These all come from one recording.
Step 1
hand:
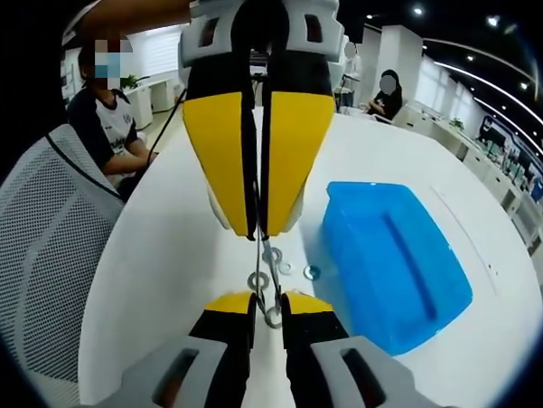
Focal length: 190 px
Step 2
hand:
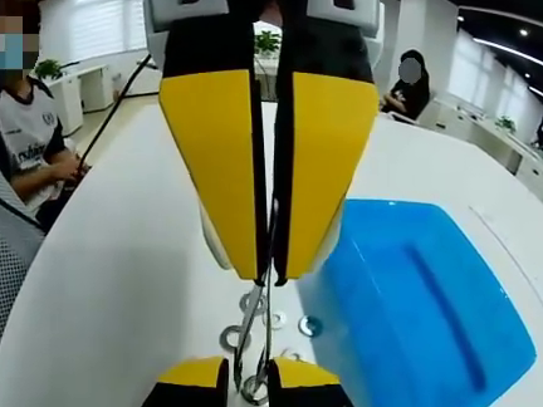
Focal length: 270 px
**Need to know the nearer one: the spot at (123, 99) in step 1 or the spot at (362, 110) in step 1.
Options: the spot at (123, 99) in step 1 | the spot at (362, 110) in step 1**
the spot at (123, 99) in step 1

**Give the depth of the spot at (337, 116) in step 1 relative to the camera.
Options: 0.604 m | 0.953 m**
0.604 m

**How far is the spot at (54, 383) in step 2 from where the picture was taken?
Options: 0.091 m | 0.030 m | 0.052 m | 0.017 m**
0.091 m

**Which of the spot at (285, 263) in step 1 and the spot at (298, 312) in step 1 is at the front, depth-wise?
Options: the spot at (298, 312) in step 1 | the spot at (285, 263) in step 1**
the spot at (298, 312) in step 1

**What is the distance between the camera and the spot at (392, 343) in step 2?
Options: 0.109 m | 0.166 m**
0.109 m

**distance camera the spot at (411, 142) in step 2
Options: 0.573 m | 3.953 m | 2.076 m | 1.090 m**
0.573 m

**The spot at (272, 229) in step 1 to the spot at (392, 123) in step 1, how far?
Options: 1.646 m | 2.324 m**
2.324 m

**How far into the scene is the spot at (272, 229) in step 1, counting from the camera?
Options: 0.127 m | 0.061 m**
0.061 m

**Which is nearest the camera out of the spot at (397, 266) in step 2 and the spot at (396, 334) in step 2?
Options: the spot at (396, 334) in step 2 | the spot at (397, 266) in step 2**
the spot at (396, 334) in step 2

